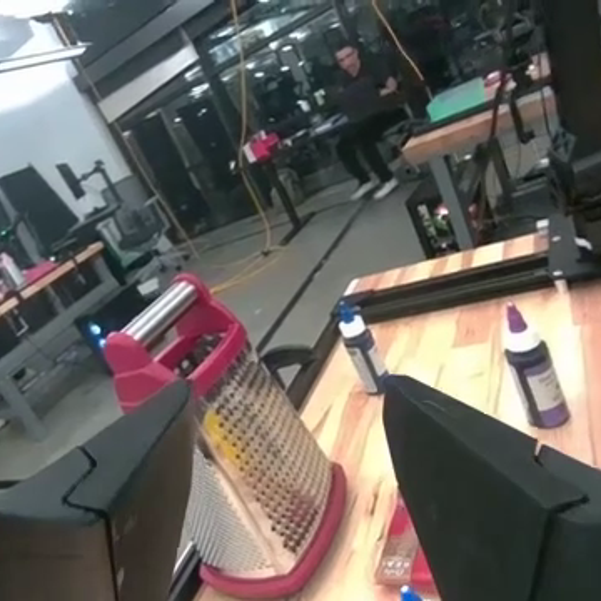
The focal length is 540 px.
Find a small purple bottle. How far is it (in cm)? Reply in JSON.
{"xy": [535, 368], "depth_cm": 46.1}
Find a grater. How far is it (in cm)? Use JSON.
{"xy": [244, 438], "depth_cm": 42.8}
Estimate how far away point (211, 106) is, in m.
5.06
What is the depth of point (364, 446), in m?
0.58
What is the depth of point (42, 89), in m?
5.27
